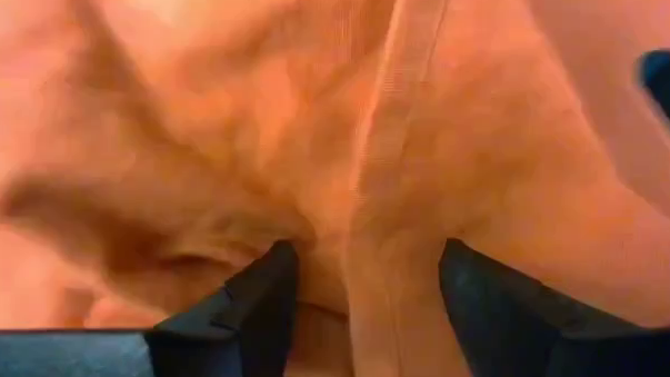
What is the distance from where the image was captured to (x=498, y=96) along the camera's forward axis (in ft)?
0.347

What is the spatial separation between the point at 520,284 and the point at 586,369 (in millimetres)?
24

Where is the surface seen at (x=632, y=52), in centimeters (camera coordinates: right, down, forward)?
(9.3, -4.2, 11.3)

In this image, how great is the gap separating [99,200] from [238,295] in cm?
6.1

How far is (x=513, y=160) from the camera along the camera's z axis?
108 millimetres

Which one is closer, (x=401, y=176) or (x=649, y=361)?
(x=649, y=361)

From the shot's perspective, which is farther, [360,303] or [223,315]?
[360,303]

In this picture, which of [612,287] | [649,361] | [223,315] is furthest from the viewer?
[612,287]

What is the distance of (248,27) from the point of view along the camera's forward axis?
105 millimetres

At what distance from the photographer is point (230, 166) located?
0.358 ft

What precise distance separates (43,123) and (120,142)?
2.3 centimetres

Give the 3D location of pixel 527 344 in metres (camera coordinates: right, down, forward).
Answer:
(0.034, 0.028, 0.063)

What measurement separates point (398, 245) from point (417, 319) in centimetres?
2.2

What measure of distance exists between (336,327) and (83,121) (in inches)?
3.78

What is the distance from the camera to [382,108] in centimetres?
10.4

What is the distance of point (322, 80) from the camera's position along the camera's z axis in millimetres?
107

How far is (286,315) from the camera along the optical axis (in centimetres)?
8.5

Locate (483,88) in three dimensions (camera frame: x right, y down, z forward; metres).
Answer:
(0.044, -0.029, 0.105)

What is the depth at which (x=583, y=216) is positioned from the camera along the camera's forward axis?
0.346 feet

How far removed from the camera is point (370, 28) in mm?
105

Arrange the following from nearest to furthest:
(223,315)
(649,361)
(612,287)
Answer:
(649,361)
(223,315)
(612,287)

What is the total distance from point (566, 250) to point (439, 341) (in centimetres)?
4.6

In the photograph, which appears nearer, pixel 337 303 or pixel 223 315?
pixel 223 315
